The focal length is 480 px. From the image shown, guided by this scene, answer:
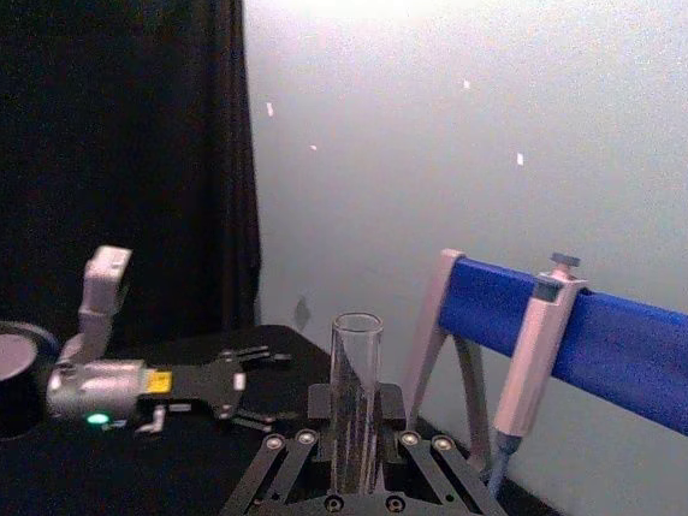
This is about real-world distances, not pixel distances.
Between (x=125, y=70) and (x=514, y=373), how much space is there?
0.929 meters

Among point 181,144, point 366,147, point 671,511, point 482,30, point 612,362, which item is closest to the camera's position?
point 612,362

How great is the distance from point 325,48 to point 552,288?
604 millimetres

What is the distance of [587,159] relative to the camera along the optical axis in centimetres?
44.1

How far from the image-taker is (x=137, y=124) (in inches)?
37.56

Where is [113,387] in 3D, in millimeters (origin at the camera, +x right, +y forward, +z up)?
(-211, 430, -119)

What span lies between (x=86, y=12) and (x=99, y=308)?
2.534 feet

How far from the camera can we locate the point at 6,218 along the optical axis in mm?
863

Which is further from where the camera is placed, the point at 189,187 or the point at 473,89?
the point at 189,187

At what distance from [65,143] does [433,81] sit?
71.7cm

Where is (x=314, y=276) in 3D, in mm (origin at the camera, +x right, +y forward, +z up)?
(-56, 899, -34)

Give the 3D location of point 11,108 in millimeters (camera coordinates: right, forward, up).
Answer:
(-608, 838, 273)

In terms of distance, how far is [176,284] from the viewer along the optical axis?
1.057 m

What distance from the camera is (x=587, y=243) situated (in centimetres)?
45.2

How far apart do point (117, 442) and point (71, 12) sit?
2.549 ft

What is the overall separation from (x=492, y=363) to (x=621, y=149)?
27.7cm

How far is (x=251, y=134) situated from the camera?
3.449ft

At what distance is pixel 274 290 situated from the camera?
1.053 metres

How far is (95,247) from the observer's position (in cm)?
95.3

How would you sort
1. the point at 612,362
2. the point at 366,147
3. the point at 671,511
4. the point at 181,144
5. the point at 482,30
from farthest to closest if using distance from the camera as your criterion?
1. the point at 181,144
2. the point at 366,147
3. the point at 482,30
4. the point at 671,511
5. the point at 612,362

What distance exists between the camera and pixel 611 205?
428 millimetres

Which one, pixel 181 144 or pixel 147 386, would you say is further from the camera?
pixel 181 144

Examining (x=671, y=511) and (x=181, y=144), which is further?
(x=181, y=144)
